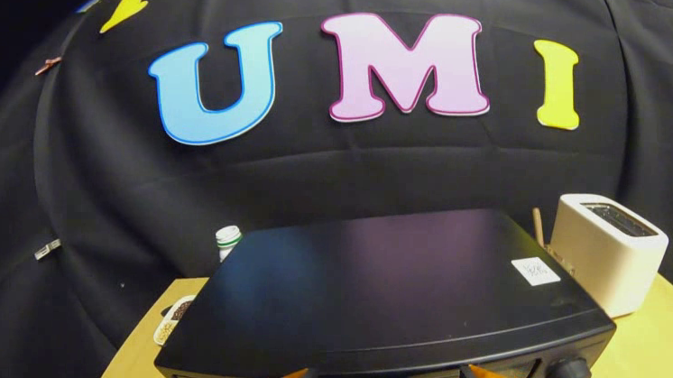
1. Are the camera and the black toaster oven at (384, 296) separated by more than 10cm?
yep
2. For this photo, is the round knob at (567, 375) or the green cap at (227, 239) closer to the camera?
the round knob
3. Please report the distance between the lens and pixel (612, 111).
60.0cm
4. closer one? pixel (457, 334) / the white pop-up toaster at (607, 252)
pixel (457, 334)
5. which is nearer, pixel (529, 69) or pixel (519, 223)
pixel (529, 69)
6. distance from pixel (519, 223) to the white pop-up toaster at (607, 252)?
43.6cm
